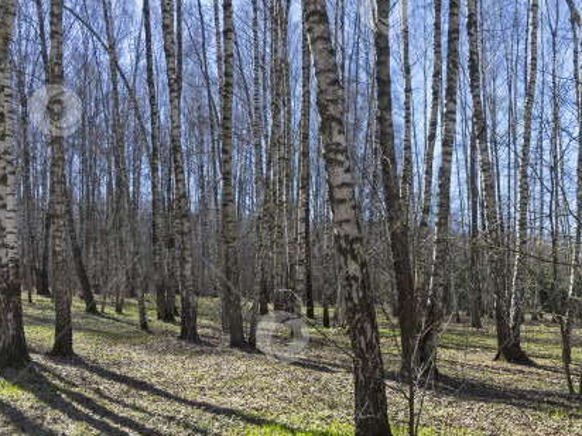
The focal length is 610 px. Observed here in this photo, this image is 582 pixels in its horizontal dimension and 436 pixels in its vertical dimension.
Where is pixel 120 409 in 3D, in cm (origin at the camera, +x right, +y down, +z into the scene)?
(-191, 220, 711)

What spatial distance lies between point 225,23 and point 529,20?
6.03 m

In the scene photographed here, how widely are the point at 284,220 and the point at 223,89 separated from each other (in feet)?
14.5

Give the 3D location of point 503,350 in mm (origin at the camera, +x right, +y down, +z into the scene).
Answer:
(3948, 2462, 10794)

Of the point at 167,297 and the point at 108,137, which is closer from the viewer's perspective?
the point at 167,297

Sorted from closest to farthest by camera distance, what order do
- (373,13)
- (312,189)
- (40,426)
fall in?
(40,426) → (373,13) → (312,189)

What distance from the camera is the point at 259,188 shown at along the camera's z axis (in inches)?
622

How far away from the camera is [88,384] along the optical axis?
8.43 metres

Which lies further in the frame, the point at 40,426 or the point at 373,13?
the point at 373,13

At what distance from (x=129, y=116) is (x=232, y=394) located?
21.0 metres

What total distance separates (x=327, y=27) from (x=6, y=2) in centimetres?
557

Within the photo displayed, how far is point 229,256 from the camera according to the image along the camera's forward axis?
1134cm

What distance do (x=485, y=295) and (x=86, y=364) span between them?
19.7 metres

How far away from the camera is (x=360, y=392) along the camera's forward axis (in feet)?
17.2

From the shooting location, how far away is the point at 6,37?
9014mm

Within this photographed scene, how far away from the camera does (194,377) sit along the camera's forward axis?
914 centimetres

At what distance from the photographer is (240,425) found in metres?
6.42

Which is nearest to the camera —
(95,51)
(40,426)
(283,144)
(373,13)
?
(40,426)

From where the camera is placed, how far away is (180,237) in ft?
41.8

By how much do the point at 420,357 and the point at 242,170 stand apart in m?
21.2

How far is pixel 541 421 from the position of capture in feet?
21.1

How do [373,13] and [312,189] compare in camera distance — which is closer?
[373,13]

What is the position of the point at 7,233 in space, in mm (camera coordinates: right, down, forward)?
(-3833, 232, 8861)
